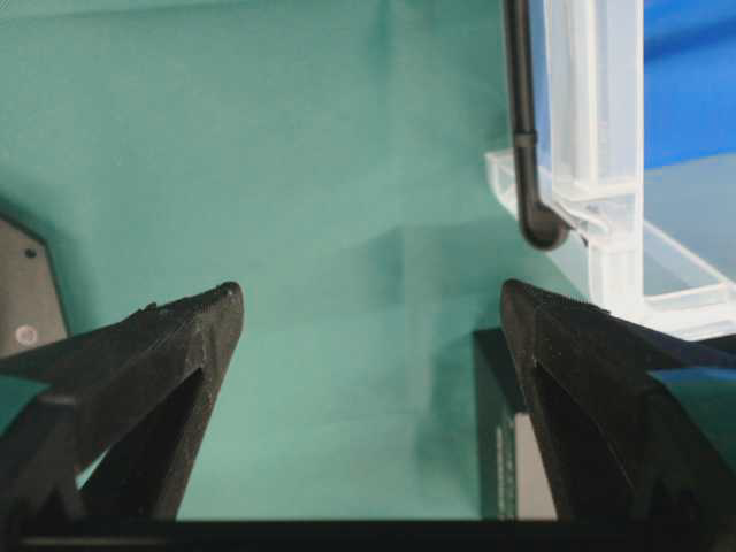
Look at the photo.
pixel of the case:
(598,137)
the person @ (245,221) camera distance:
not in the image
